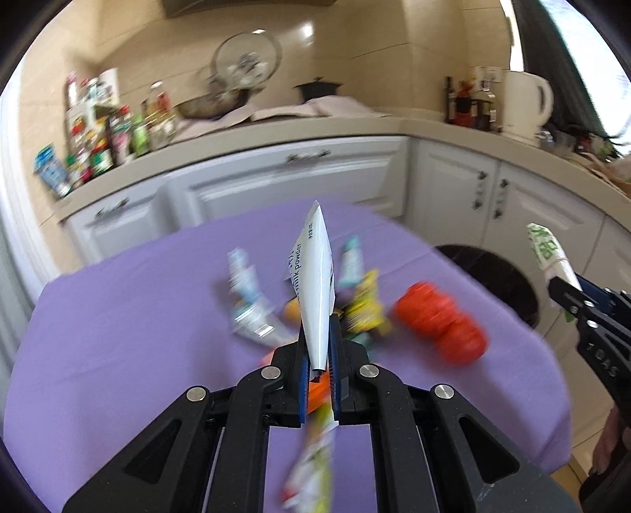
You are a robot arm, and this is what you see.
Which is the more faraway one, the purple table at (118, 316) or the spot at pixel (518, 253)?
The spot at pixel (518, 253).
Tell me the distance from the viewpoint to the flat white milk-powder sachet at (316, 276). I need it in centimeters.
11 cm.
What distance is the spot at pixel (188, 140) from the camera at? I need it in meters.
0.55 m.
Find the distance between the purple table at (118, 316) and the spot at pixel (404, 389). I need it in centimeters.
36 cm.
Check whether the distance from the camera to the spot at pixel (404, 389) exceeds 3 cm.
Yes.
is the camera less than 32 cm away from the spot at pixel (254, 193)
No.
